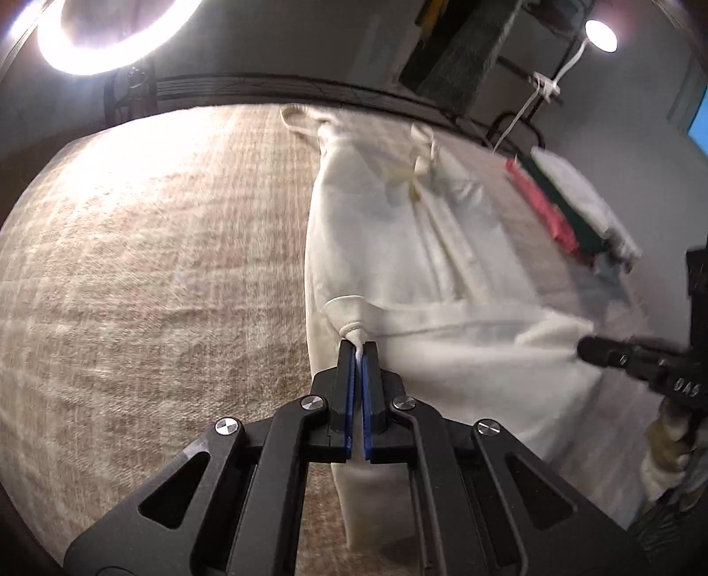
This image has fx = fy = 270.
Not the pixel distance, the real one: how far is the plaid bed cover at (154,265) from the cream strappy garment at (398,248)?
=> 172 mm
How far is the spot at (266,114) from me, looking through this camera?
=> 298 mm
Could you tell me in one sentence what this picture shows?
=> Black robot grippers are handling a partly folded white garment on a beige, checked fabric surface, with bright lamps and a small stack of folded cloth in the background.
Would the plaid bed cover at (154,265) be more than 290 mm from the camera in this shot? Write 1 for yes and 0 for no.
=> 0
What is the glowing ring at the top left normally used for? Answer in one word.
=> Lighting
